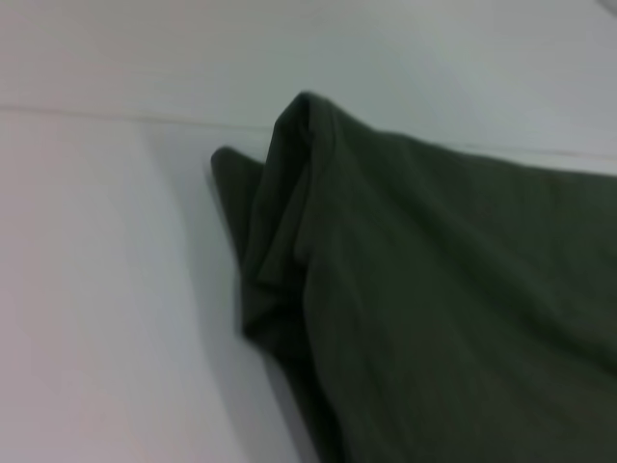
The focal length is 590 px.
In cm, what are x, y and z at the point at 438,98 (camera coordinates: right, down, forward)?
(11.7, -11.8, 50.8)

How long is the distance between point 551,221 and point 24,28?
14.52 inches

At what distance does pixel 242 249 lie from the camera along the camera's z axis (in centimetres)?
29.0

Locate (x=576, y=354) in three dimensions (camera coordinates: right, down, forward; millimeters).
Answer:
(150, 65, 326)

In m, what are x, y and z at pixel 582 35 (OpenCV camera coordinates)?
(0.397, -0.285, 0.840)

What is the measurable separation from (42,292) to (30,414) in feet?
0.172

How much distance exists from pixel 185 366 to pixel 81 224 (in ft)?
0.277

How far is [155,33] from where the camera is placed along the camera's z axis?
1.352ft

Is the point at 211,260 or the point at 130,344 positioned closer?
the point at 130,344

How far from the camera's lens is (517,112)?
21.66 inches

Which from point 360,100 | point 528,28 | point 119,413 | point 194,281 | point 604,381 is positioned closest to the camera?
point 119,413

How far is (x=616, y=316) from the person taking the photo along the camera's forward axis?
1.191 ft

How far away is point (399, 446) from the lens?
0.242m

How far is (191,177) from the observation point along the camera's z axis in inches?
12.53

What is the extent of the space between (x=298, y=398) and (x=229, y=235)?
9.4 cm

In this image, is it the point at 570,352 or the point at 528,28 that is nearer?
the point at 570,352

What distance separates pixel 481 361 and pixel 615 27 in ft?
2.870

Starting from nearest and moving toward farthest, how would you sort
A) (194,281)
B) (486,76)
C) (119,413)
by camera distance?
(119,413) < (194,281) < (486,76)

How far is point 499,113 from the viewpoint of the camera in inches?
21.01

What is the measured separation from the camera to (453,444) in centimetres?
25.3

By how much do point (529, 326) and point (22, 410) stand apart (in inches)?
10.03

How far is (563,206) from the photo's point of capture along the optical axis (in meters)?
0.438
